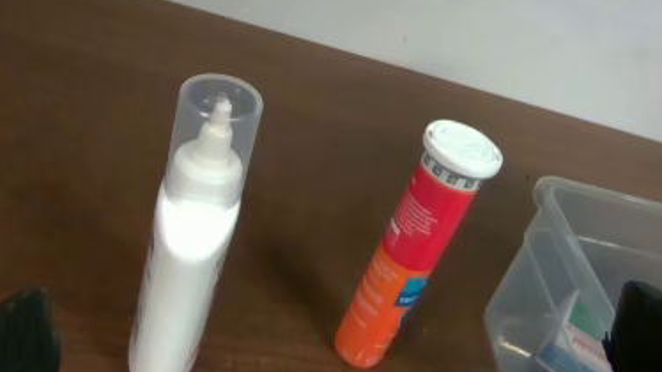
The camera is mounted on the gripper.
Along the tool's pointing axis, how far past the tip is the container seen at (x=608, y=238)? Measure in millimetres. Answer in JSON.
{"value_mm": 192}
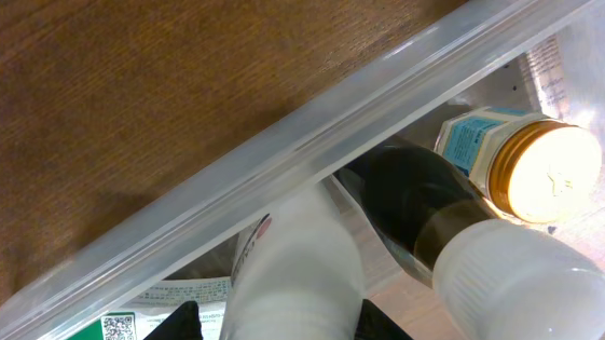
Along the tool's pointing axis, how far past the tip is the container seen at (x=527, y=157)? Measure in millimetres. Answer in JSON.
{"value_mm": 51}
